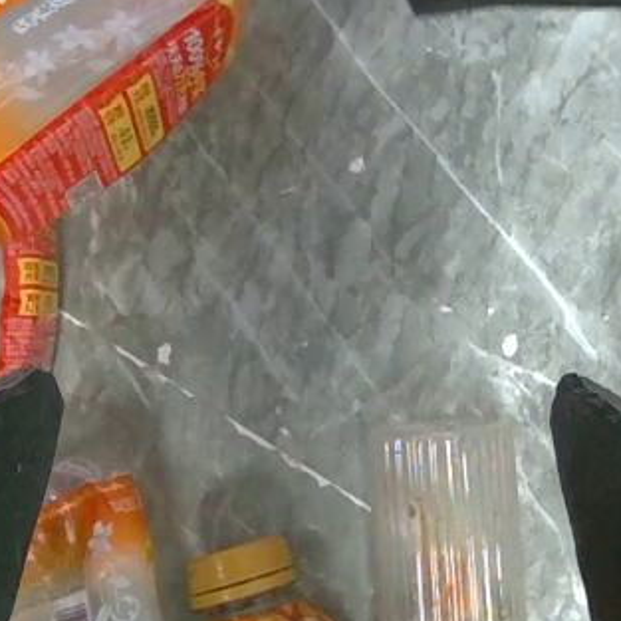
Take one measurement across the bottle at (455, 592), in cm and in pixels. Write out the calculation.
Physical size ≈ 4.9 cm
Edges: (378, 598), (522, 588)
Size in the image = √((522 - 378)² + (598 - 588)²) = 144 px
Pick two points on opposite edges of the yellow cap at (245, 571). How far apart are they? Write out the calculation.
Physical size ≈ 3.8 cm
Edges: (190, 587), (291, 558)
Size in the image = √((291 - 190)² + (587 - 558)²) = 105 px
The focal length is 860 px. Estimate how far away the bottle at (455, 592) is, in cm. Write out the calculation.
Distance from the camera = focal length × physical size / size in the image = 860 × 4.9 / 144 = 29.3 cm
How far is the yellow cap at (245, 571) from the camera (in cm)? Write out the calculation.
Distance from the camera = focal length × physical size / size in the image = 860 × 3.8 / 105 = 31.1 cm
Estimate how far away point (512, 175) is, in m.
0.340
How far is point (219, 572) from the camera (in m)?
0.309
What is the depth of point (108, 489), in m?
0.310
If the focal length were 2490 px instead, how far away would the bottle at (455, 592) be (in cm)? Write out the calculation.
Distance from the camera = focal length × physical size / size in the image = 2490 × 4.9 / 144 = 84.7 cm
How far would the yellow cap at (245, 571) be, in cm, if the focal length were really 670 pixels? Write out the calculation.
Distance from the camera = focal length × physical size / size in the image = 670 × 3.8 / 105 = 24.2 cm
